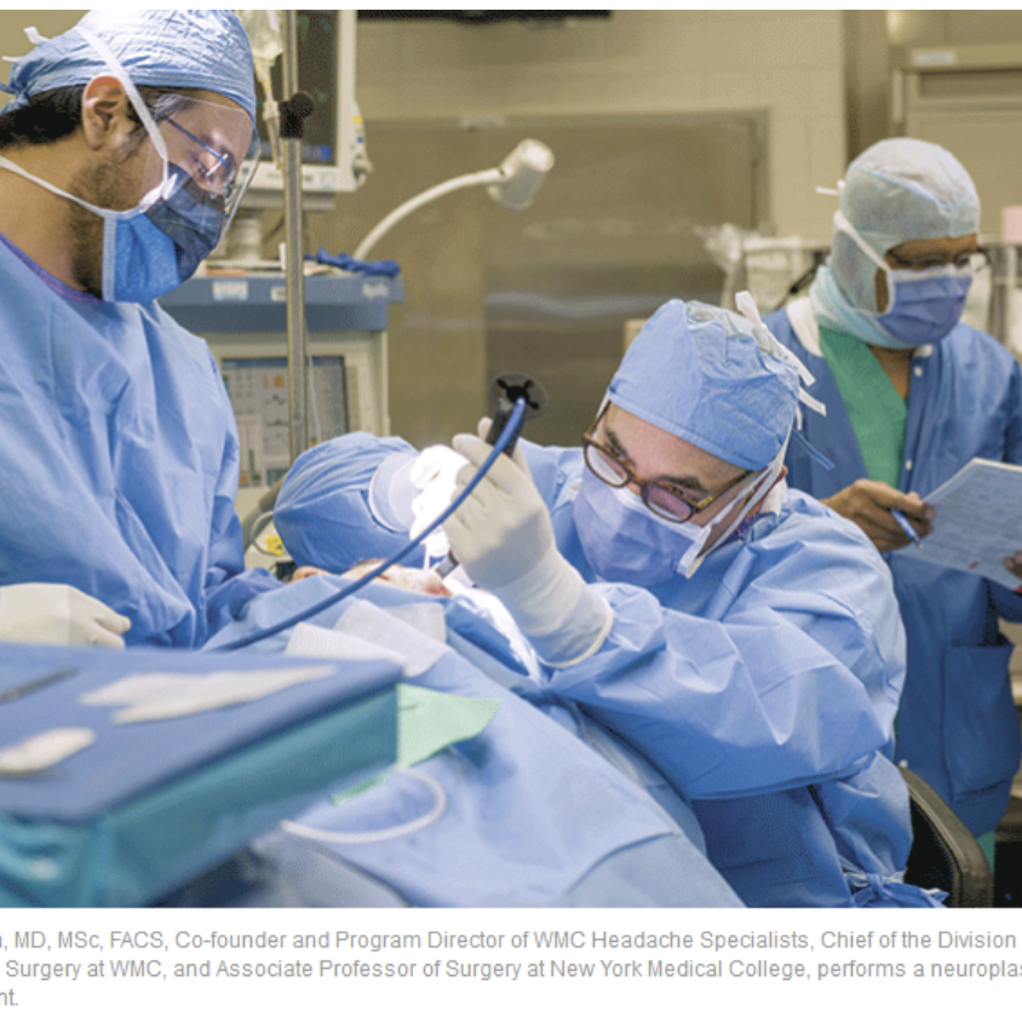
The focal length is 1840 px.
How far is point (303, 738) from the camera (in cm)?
106.7
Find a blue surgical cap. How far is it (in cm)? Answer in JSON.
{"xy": [144, 53], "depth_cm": 157.5}
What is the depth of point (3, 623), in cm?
139.8
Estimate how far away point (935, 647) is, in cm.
239.0
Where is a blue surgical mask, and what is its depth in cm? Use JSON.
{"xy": [137, 230], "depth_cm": 160.2}
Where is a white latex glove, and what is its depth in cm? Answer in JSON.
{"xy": [523, 558], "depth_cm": 148.8}
